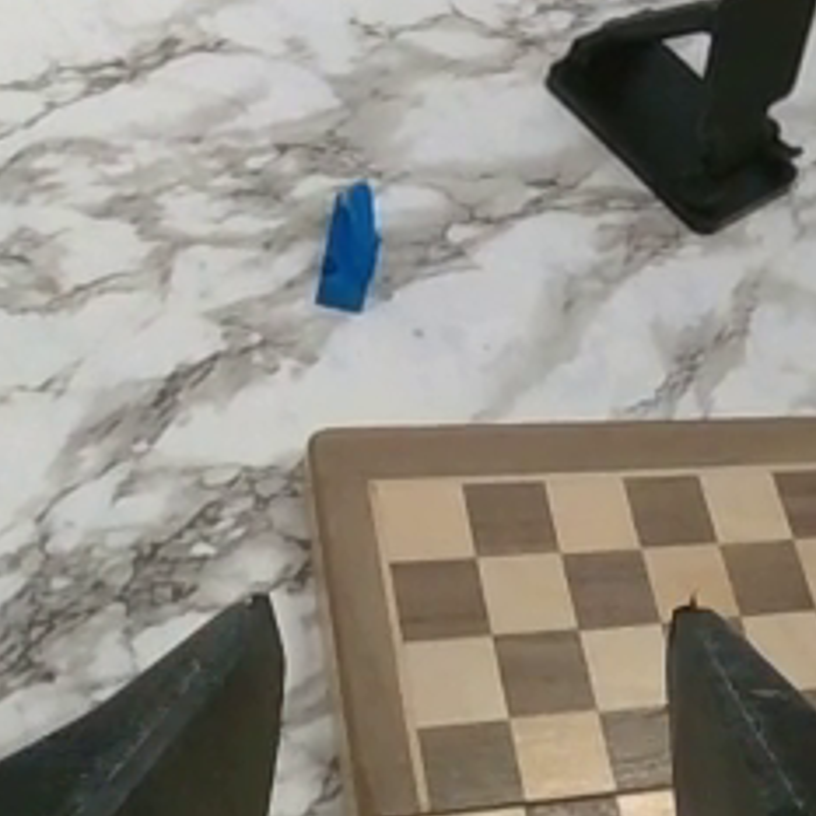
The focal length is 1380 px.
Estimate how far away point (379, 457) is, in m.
0.490
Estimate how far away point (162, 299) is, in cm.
53.3
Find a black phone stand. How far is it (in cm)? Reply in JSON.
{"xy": [698, 134], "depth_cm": 60.4}
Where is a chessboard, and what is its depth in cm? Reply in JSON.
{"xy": [502, 565], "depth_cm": 47.9}
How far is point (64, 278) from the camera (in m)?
0.527
